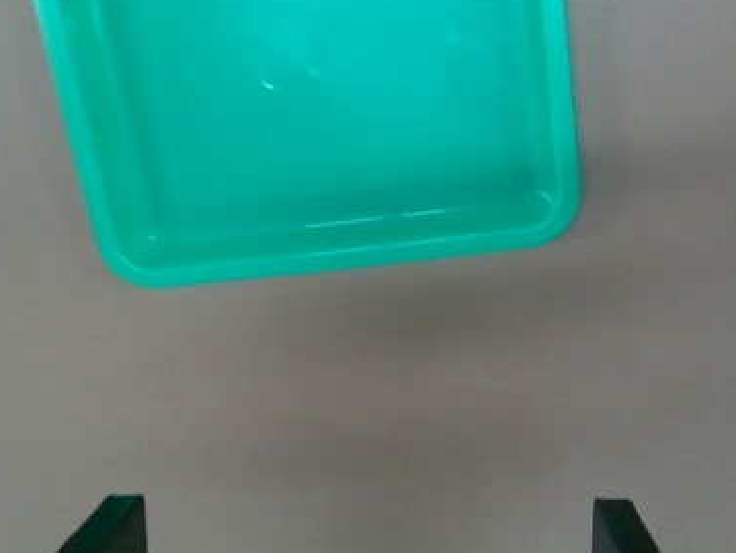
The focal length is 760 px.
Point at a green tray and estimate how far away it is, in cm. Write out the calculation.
Location: (297, 65)
Edges: (61, 101), (566, 23)
Span in pixels = √((566 - 61)² + (101 - 23)²) = 511 px
True span ≈ 33.5 cm
Distance from the camera = focal length · true span / span in pixels = 760 · 33.5 / 511 = 49.8 cm
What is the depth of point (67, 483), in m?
0.62
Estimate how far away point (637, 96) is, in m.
0.51
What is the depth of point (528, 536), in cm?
60.9
